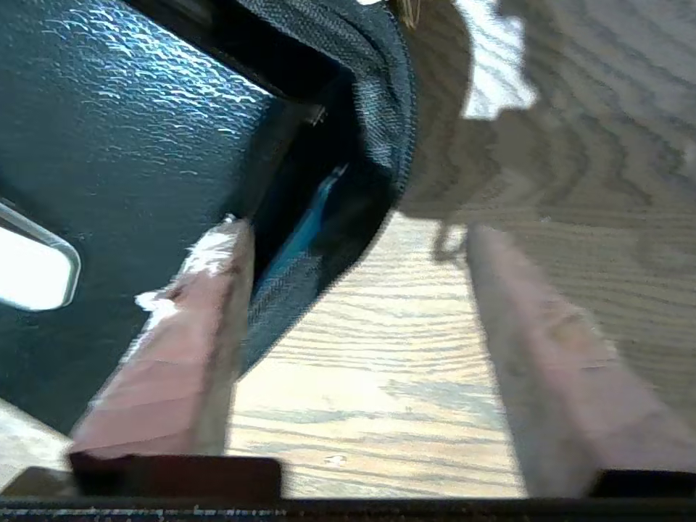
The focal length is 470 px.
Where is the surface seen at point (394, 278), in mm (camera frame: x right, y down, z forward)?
(28, 11, 296)

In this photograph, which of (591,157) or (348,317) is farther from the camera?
(348,317)

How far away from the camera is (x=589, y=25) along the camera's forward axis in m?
0.218

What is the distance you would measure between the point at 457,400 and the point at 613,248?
143 mm

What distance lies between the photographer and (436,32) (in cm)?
22.9

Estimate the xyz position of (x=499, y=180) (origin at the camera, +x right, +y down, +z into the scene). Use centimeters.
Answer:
(8.1, -4.3, 25.7)

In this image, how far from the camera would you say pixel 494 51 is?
228mm

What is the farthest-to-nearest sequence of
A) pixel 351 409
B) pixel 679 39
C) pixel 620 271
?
pixel 351 409, pixel 620 271, pixel 679 39

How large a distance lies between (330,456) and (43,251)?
0.293 metres

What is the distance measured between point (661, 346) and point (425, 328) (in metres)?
0.136

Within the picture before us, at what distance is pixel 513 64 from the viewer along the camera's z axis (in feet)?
0.755

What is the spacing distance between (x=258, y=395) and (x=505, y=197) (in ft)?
0.784

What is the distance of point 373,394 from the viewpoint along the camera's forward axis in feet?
1.135

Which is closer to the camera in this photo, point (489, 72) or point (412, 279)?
point (489, 72)

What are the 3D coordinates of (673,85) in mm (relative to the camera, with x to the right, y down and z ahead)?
(149, -80, 224)

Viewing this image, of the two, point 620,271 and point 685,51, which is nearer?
point 685,51

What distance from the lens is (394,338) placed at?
31.8 centimetres

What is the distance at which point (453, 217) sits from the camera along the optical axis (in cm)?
27.2

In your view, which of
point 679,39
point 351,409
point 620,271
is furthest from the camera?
point 351,409

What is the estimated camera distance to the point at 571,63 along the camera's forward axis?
0.227m

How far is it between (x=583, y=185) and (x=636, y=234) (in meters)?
0.040

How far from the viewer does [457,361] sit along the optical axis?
317mm
